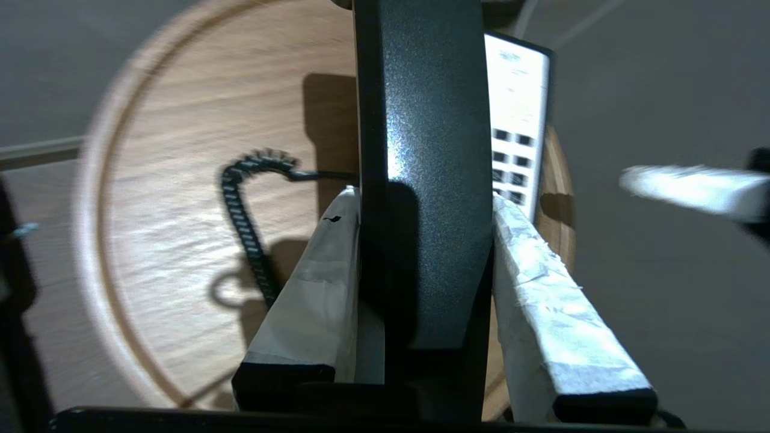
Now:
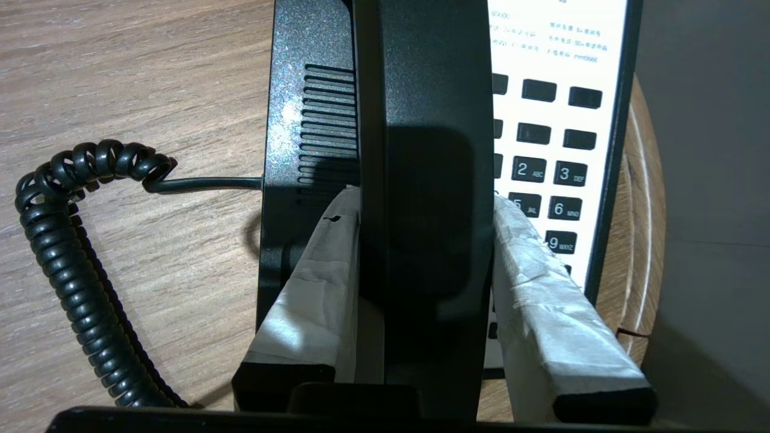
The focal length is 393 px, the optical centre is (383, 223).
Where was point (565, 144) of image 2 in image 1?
[514, 163]
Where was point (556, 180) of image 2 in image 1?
[511, 182]
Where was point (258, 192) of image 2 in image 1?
[349, 183]
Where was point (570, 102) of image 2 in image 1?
[516, 141]
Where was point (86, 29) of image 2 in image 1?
[254, 89]
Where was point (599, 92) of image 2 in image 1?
[529, 138]
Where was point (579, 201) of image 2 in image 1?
[522, 193]
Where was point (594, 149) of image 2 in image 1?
[529, 168]
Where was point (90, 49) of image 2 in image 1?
[256, 100]
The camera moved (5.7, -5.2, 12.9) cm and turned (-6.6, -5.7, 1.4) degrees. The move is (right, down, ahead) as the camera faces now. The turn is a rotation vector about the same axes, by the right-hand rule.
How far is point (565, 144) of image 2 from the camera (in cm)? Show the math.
In image 1: (514, 163)
Lens distortion: small
Corrected for the turn = (514, 163) rotated by (6.6, 5.7, -1.4) degrees = (561, 108)
Disparity in y = 108 - 144 = -36 px
Pixels from centre = 108 - 223 = -115 px
Depth = (focal length · move down - pixels from centre · move ahead) / disparity = (393 · (-5.2) - (-115) · 12.9) / (-36) = (-2043.6 - (-1483.5)) / (-36) = -560.1 / (-36) = 15.6 cm
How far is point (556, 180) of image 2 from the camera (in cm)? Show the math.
In image 1: (511, 182)
Lens distortion: small
Corrected for the turn = (511, 182) rotated by (6.6, 5.7, -1.4) degrees = (557, 129)
Disparity in y = 129 - 180 = -51 px
Pixels from centre = 129 - 223 = -94 px
Depth = (focal length · move down - pixels from centre · move ahead) / disparity = (393 · (-5.2) - (-94) · 12.9) / (-51) = (-2043.6 - (-1212.6)) / (-51) = -831 / (-51) = 16.3 cm
